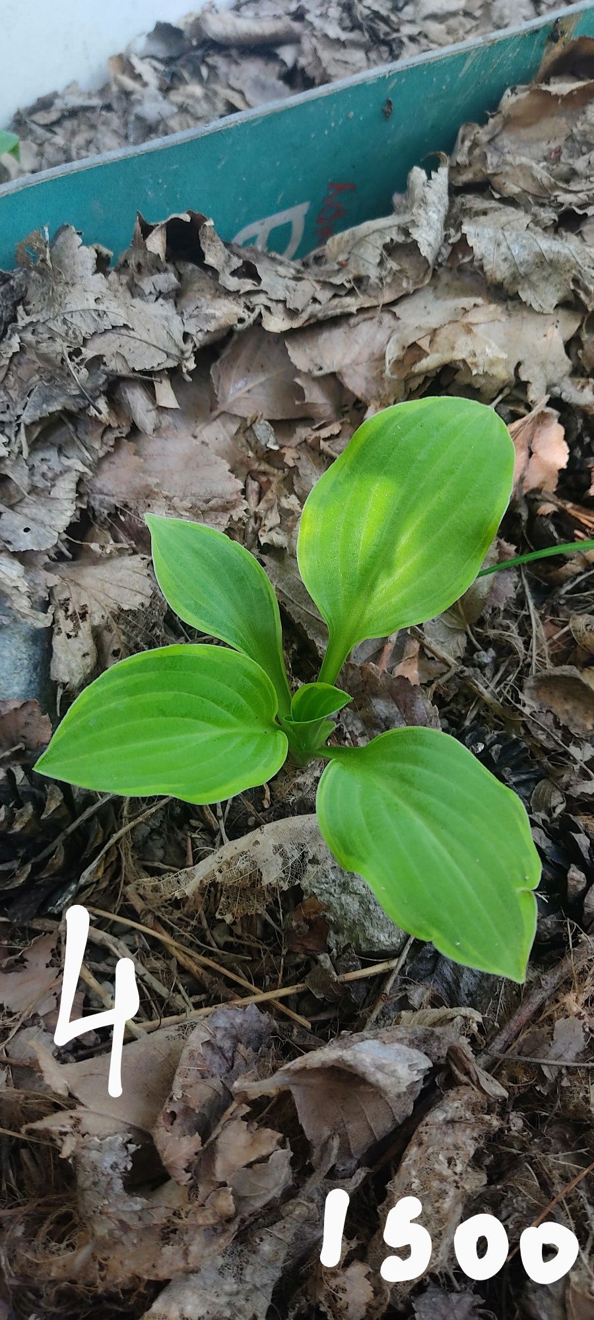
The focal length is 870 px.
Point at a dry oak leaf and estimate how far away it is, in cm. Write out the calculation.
Pixel: (284, 870)
Endpoints: (207, 857), (405, 936)
Span in pixels = √((405 - 207)² + (936 - 857)²) = 213 px
Actual span ≈ 8.3 cm
Depth = focal length · actual span / span in pixels = 870 · 8.3 / 213 = 33.9 cm
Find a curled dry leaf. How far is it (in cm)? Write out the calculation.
Pixel: (170, 1138)
Endpoints: (94, 1286), (236, 1008)
Span in pixels = √((236 - 94)² + (1286 - 1008)²) = 312 px
Actual span ≈ 9.6 cm
Depth = focal length · actual span / span in pixels = 870 · 9.6 / 312 = 26.8 cm
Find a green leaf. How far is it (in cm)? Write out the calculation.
Pixel: (402, 519)
Endpoints: (321, 677), (479, 405)
Span in pixels = √((479 - 321)² + (677 - 405)²) = 315 px
Actual span ≈ 11.4 cm
Depth = focal length · actual span / span in pixels = 870 · 11.4 / 315 = 31.5 cm
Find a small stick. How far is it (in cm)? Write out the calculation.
Pixel: (272, 994)
Endpoints: (142, 1025), (398, 962)
Span in pixels = √((398 - 142)² + (1025 - 962)²) = 264 px
Actual span ≈ 9.7 cm
Depth = focal length · actual span / span in pixels = 870 · 9.7 / 264 = 32.0 cm
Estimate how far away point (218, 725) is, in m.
0.302
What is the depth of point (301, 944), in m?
0.328
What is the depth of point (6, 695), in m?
0.356
